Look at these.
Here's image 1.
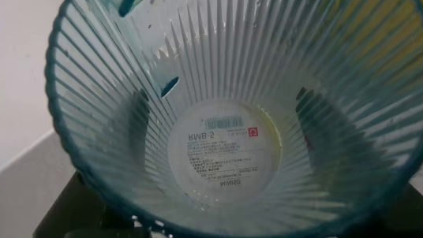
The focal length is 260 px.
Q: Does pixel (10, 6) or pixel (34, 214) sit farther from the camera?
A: pixel (34, 214)
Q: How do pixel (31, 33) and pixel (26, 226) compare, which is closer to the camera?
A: pixel (31, 33)
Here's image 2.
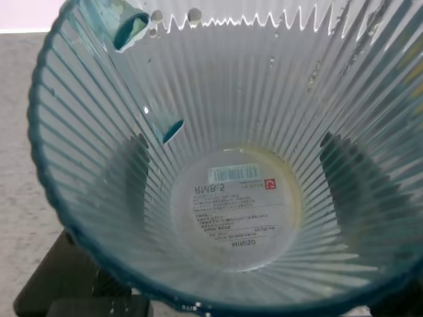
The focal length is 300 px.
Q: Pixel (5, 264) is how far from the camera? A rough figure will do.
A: 0.28 m
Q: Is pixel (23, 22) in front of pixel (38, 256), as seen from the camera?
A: no
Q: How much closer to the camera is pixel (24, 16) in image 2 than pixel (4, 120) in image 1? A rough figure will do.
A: 0.13 m
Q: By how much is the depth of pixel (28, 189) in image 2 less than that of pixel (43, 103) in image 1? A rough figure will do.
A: 0.17 m
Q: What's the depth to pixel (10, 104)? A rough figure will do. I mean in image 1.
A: 0.45 m
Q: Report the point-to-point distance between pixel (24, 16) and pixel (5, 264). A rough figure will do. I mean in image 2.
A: 0.29 m
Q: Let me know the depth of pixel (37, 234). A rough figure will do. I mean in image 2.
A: 0.29 m
